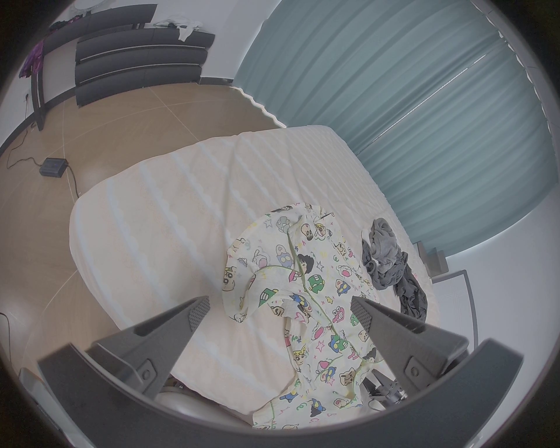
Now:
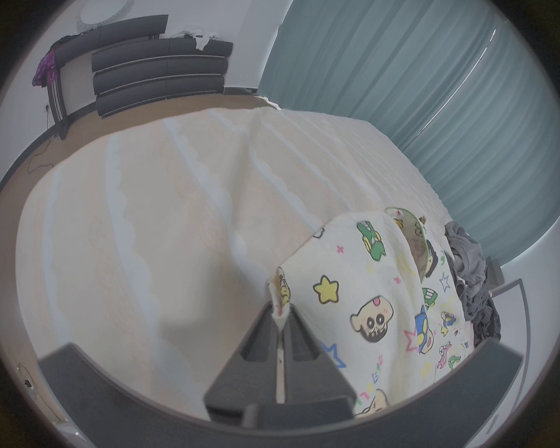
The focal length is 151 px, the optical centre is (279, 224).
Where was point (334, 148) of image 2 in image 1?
[281, 170]
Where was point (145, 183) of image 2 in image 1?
[183, 207]
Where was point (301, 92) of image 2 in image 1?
[275, 88]
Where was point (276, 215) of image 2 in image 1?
[242, 220]
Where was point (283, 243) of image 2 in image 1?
[245, 232]
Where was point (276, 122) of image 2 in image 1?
[244, 153]
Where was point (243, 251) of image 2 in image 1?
[230, 236]
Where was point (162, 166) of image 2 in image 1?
[188, 197]
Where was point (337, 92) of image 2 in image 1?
[307, 93]
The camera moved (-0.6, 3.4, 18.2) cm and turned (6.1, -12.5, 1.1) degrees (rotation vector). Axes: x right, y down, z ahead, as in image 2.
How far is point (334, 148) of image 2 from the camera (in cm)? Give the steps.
Same point in image 1: (281, 170)
Lens distortion: too large to triangulate
Depth ~ 27.7 cm
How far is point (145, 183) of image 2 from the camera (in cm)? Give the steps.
Same point in image 1: (183, 207)
Lens distortion: too large to triangulate
Depth ~ 9.8 cm
